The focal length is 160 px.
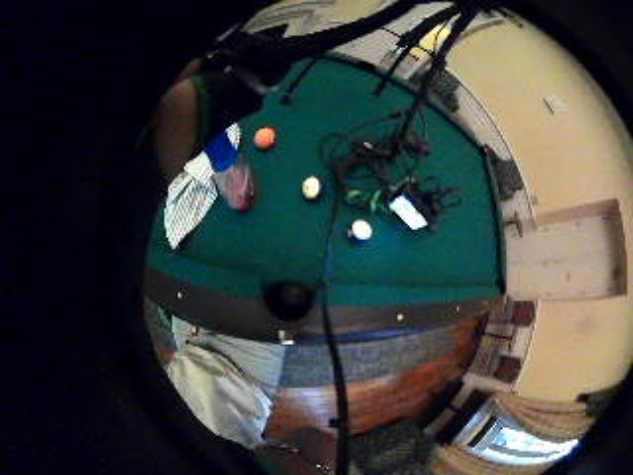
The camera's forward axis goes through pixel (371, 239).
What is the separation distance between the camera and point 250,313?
0.27 m

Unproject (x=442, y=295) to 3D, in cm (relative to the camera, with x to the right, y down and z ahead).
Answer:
(23.2, 18.5, 47.8)

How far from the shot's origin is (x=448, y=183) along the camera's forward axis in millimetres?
664

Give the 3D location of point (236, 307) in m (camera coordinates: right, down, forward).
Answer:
(-0.295, 0.150, 0.250)

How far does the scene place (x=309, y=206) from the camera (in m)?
0.37

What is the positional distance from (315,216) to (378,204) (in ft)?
0.60

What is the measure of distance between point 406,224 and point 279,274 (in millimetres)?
388

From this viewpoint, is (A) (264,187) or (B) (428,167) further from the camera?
(B) (428,167)

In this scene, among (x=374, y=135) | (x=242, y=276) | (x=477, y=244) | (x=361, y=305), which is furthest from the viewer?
(x=477, y=244)

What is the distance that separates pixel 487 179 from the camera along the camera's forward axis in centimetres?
93.7

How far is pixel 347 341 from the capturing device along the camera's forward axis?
34.6 cm

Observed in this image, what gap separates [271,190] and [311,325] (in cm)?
33.0

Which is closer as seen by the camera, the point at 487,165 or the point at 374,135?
the point at 374,135

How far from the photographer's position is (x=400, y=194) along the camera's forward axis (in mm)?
405

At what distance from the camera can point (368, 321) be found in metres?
0.38

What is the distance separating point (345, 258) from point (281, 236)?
0.16 m

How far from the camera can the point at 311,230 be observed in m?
0.37

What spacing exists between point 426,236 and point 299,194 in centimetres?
41.8

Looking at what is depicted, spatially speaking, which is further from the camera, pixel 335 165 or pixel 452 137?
pixel 452 137

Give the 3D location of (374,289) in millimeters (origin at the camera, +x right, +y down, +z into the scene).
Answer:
(9, 123, 383)

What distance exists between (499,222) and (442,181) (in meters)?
0.55

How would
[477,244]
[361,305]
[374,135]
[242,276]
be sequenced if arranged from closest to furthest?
[242,276] → [361,305] → [374,135] → [477,244]

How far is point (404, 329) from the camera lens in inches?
16.70
